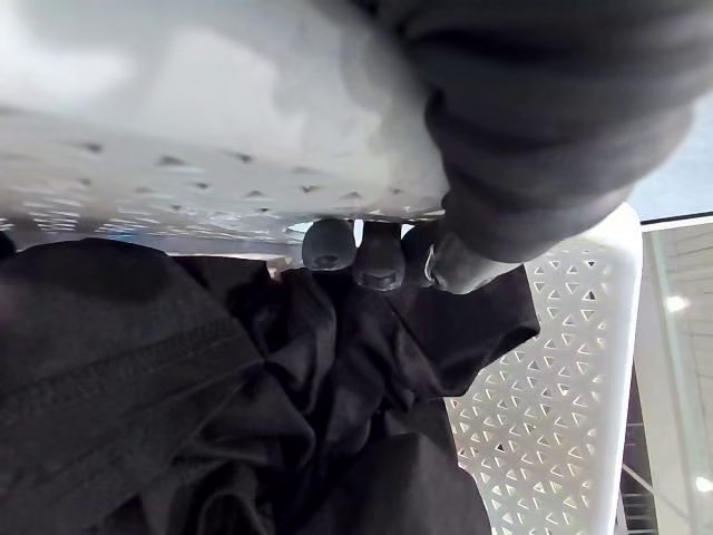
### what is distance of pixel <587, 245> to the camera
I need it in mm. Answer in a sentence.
In camera coordinates, pixel <587, 245> has a depth of 168 millimeters.

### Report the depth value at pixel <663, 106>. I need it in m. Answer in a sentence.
Relative to the camera, pixel <663, 106> sits at a depth of 0.04 meters.

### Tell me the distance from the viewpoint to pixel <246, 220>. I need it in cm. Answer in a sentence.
The depth of pixel <246, 220> is 11 centimeters.

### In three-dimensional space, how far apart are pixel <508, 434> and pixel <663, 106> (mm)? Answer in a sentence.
The actual distance between pixel <508, 434> and pixel <663, 106> is close to 211 millimeters.

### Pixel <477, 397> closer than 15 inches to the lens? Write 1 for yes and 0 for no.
1

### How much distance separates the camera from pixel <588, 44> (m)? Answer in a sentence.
The depth of pixel <588, 44> is 0.04 meters.

